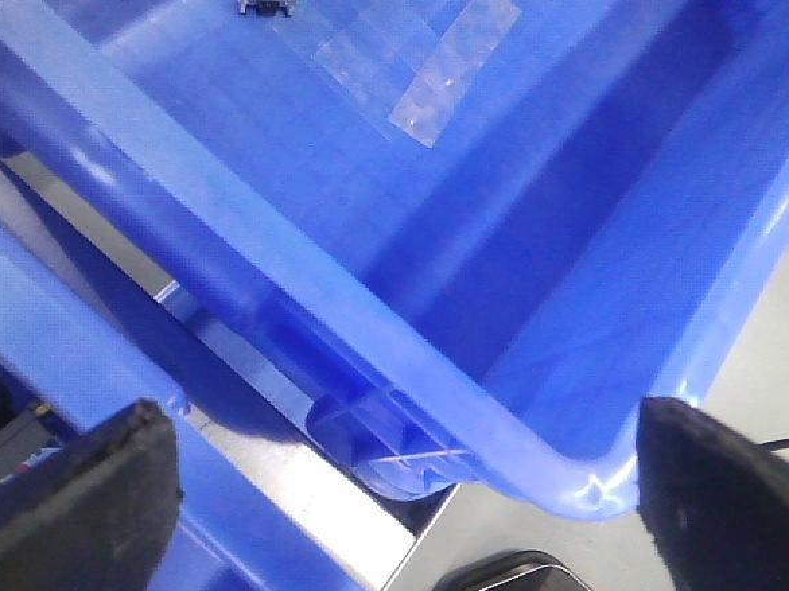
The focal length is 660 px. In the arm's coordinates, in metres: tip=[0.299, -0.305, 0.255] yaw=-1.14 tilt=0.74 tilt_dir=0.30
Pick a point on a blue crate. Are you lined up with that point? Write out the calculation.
Blue crate: pixel (493, 221)
Going straight down, the gripper lands at: (333, 528)
Offset right in the picture ≈ 0.081 m
Offset up in the picture ≈ 0.167 m
Picture right, in the arm's axes = (cos(yaw), sin(yaw)) = (cos(-1.14), sin(-1.14)) = (0.418, -0.909)
Picture up, in the arm's axes = (-sin(yaw), cos(yaw)) = (0.909, 0.418)
Move = offset right * picture right + offset up * picture up = 0.081 * (0.418, -0.909) + 0.167 * (0.909, 0.418) = (0.186, -0.004) m
New position = tip + move = (0.299, -0.305) + (0.186, -0.004) = (0.485, -0.309) m
Distance to move = sqrt(0.186^2 + (-0.004)^2) = 0.186 m
Lined up (within 0.02 m)? 0.186 >= 0.02, so no
